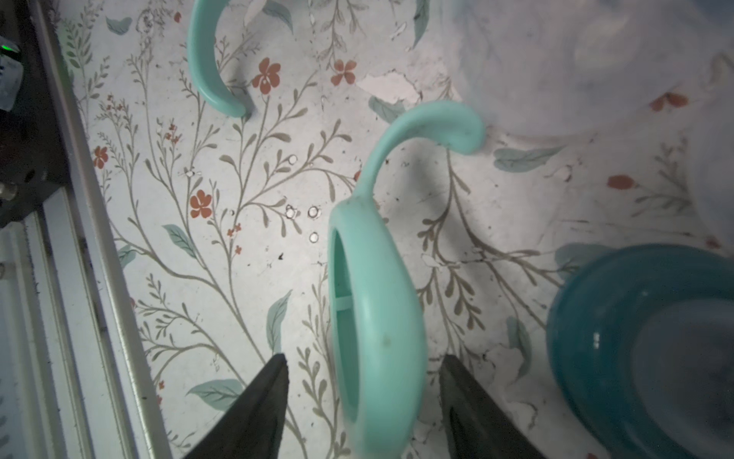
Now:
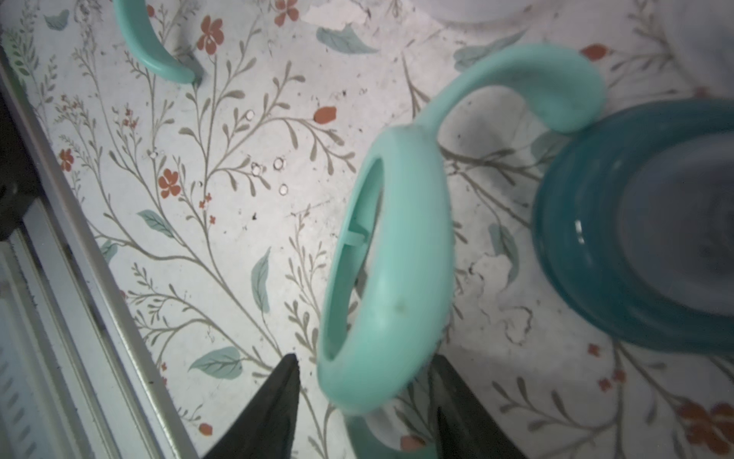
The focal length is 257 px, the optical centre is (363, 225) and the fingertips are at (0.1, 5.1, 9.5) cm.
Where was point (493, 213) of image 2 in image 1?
[512, 307]
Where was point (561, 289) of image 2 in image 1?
[568, 395]
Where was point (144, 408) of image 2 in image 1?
[132, 424]
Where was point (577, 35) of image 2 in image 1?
[608, 163]
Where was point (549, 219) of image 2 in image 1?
[566, 325]
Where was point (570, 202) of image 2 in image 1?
[591, 315]
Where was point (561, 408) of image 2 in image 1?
out of view
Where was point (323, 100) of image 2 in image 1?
[365, 163]
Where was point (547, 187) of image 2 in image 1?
[567, 296]
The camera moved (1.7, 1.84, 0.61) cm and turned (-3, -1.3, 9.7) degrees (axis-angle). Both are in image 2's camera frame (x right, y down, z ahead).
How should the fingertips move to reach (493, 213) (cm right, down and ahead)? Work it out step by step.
Same point in image 1: (512, 307)
Lens distortion: small, but non-square pixels can throw off triangulation
Estimated depth ≈ 9.6 cm
Right of the camera = (x − centre x) × depth / focal length = (493 − 363) × 9.6 / 257 = 4.9 cm
Down from the camera = (y − centre y) × depth / focal length = (213 − 225) × 9.6 / 257 = -0.4 cm
From the fingertips = (right, down, depth) − fingertips = (4.9, -0.4, 9.6) − (0.1, 5.1, 9.5) = (4.8, -5.5, 0.1) cm
Between the fingers? no
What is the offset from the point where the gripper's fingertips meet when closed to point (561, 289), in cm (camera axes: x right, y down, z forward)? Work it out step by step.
Same point in image 1: (568, 395)
Lens distortion: small, but non-square pixels can throw off triangulation
Estimated depth ≈ 8.1 cm
Right of the camera = (x − centre x) × depth / focal length = (561 − 363) × 8.1 / 257 = 6.2 cm
Down from the camera = (y − centre y) × depth / focal length = (289 − 225) × 8.1 / 257 = 2.0 cm
From the fingertips = (right, down, depth) − fingertips = (6.2, 2.0, 8.1) − (0.1, 5.1, 9.5) = (6.1, -3.1, -1.4) cm
Between the fingers? no
